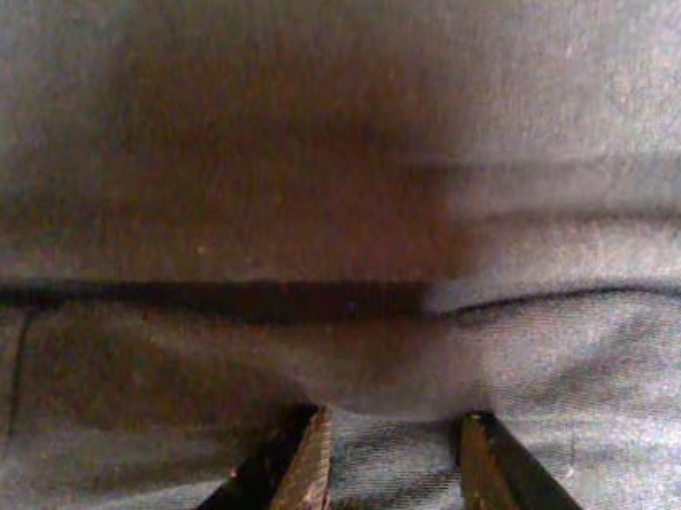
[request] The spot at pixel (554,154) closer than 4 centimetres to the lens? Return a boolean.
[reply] false
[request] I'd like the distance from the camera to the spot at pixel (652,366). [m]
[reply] The camera is 0.089 metres from the spot at pixel (652,366).
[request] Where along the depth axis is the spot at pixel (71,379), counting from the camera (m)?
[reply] 0.094 metres from the camera.
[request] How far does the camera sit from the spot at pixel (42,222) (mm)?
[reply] About 86 millimetres.
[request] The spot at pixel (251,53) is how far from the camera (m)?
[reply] I'd estimate 0.074 metres.
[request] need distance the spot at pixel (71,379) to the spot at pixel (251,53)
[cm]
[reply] Straight line: 6.2 centimetres.
